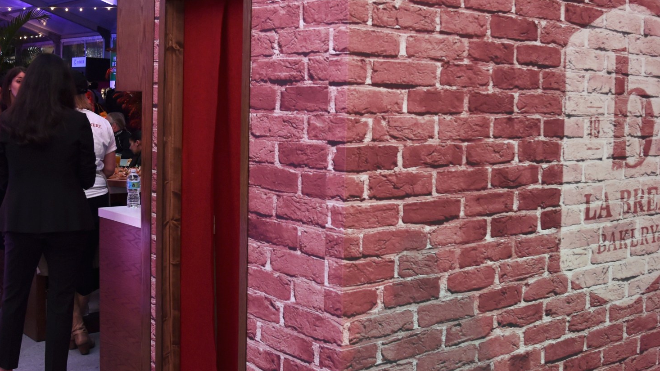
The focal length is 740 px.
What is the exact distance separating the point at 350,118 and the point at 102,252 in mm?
1927

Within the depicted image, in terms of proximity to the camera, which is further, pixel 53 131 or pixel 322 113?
pixel 53 131

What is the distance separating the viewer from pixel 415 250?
2.57m

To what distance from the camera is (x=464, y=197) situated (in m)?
2.71

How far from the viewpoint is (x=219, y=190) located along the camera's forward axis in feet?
10.1

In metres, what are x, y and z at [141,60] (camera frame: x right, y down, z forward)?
(-0.84, -0.55, 3.22)

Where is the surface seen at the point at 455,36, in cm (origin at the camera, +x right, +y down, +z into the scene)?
(44, -53, 260)

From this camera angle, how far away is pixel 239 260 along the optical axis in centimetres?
283

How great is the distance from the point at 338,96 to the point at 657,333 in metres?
2.29

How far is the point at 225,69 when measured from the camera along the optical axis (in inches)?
117

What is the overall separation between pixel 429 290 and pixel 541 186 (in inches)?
28.6

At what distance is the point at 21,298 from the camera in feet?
11.5

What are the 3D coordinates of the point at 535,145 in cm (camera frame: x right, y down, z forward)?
(82, -16, 296)

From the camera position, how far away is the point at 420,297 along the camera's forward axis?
2.60 m

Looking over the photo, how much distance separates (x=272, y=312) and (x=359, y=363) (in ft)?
1.31

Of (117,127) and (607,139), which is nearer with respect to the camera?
(607,139)

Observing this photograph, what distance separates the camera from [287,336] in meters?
2.61

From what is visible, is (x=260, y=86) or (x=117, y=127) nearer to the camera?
(x=260, y=86)

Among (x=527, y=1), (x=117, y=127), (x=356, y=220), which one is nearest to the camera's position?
(x=356, y=220)

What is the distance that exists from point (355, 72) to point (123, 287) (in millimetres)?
1870

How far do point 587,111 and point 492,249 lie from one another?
81cm

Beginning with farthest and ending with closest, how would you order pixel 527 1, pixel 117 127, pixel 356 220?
pixel 117 127, pixel 527 1, pixel 356 220

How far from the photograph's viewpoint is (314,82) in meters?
2.42
